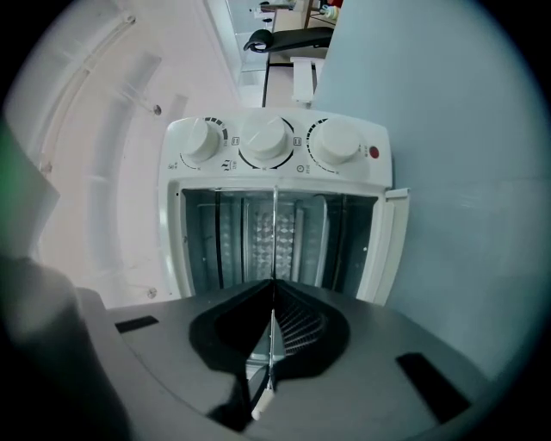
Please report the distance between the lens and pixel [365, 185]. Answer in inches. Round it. Looks like 4 in.
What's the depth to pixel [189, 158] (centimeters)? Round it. Roughly 10 cm.
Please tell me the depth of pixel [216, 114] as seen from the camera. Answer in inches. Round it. I'd estimate 4 in.
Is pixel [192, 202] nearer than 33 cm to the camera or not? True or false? True.
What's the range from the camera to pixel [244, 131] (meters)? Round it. The depth is 0.09 m.
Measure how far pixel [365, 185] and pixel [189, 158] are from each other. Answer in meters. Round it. My estimate is 0.17 m.
